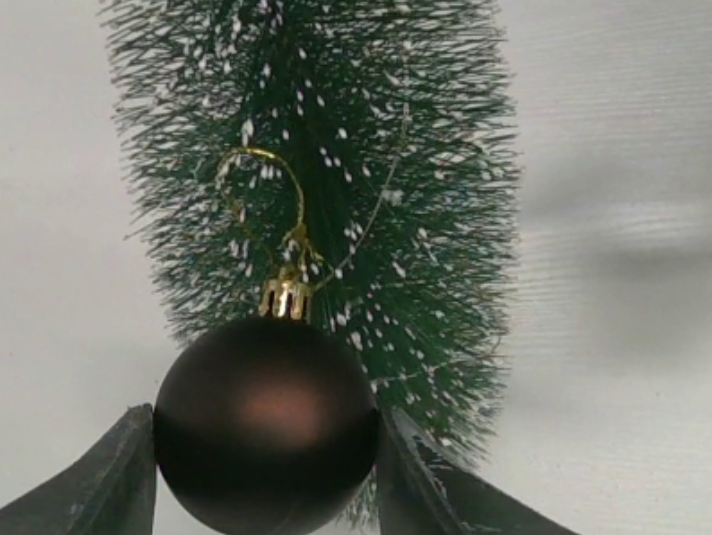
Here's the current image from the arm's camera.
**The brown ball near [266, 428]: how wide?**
4.4 cm

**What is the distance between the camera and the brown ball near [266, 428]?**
13.0 cm

